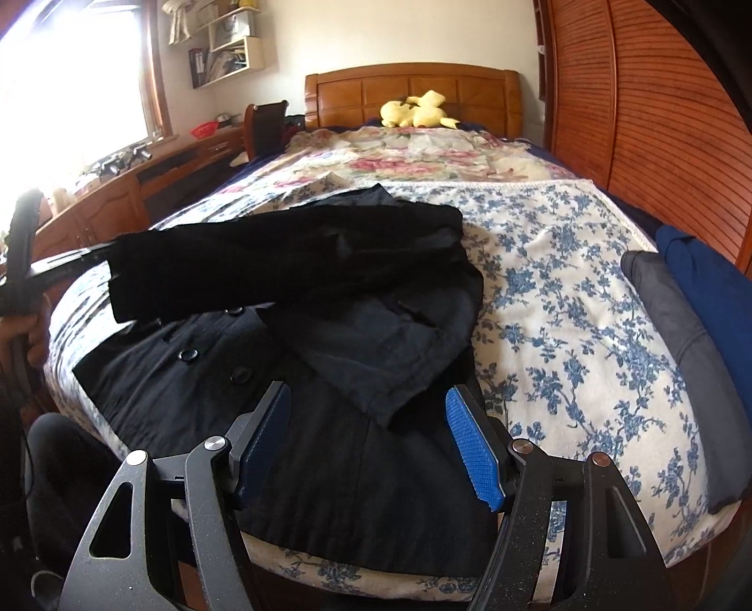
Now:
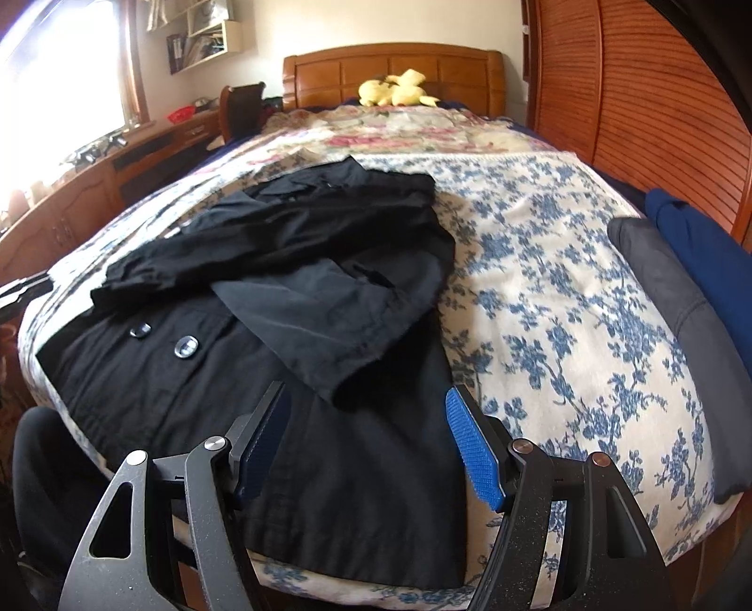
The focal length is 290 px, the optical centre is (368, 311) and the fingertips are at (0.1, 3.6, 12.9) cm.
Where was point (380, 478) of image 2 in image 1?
[427, 490]
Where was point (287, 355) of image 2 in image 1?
[343, 386]
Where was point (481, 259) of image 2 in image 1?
[506, 294]
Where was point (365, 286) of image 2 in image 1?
[409, 324]
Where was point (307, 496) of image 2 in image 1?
[367, 507]
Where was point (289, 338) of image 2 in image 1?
[343, 370]
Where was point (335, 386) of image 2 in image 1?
[391, 414]
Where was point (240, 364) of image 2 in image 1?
[297, 393]
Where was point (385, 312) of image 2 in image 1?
[429, 350]
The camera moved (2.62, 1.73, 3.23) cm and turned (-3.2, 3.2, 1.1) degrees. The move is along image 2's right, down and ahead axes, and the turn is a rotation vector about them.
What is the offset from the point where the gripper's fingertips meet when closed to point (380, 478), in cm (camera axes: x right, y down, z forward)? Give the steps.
In image 1: (427, 490)
Lens distortion: too large to triangulate
Depth by eye ≈ 14.0 cm
Right of the camera ≈ 0.7 cm
Down from the camera ≈ 9.2 cm
Offset = (right, down, depth) - fingertips = (0.7, 9.2, 14.0) - (0.1, 3.6, 12.9) = (0.6, 5.6, 1.1) cm
Would closing now pinch that exact spot? no
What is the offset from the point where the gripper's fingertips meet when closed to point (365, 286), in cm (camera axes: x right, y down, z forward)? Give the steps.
In image 1: (409, 324)
Lens distortion: small
With the camera's turn undone = (409, 324) rotated by (3.2, -3.2, -1.1) degrees = (393, 307)
Shift in x = 393 - 365 = 28 px
Pixels from centre = 393 - 368 = 25 px
Depth = (focal length × move right - pixels from centre × move ahead) / shift = (290 × 2.62 - 25 × 3.23) / 28 = (759.8 - 80.75) / 28 = 679.05 / 28 = 24.3 cm
Right of the camera = (x - centre x) × depth / focal length = (365 - 368) × 24.3 / 290 = -0.3 cm
Down from the camera = (y - centre y) × depth / focal length = (286 - 311) × 24.3 / 290 = -2.1 cm
Offset = (right, down, depth) - fingertips = (-0.3, -2.1, 24.3) - (0.1, 3.6, 12.9) = (-0.4, -5.7, 11.4) cm
Would closing now pinch that exact spot? no
